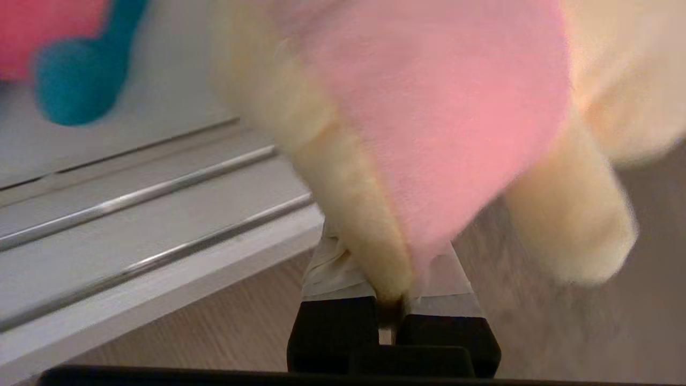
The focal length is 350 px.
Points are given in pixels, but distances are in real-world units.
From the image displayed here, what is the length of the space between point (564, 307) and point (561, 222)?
1.298 feet

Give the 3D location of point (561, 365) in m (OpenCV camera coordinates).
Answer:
(0.253, 0.195, 0.398)

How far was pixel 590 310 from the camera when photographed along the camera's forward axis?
0.428 m

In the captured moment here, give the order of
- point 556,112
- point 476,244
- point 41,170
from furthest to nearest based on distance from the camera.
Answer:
point 476,244
point 41,170
point 556,112

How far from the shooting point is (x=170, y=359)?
0.251m

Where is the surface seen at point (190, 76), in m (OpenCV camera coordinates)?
(-0.093, -0.074, 0.215)

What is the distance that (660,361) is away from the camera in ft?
1.533

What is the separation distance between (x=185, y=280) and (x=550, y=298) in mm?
397

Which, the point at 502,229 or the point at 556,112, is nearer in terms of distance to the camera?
the point at 556,112

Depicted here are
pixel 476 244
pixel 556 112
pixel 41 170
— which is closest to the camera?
pixel 556 112

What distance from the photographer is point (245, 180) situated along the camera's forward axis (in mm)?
230

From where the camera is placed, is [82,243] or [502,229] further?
[502,229]

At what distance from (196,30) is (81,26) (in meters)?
0.074

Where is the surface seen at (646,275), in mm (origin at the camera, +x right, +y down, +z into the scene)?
(430, 112, 486)

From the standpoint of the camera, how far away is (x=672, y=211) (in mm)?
540

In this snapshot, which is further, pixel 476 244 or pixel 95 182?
pixel 476 244

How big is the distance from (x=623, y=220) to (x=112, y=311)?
0.778 ft

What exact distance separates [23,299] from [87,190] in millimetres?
62

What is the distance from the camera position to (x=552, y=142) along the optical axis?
0.091 meters

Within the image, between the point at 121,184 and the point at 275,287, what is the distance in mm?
138

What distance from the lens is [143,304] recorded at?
20.2 cm

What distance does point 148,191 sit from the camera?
0.207 metres

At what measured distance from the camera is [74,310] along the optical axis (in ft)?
0.615
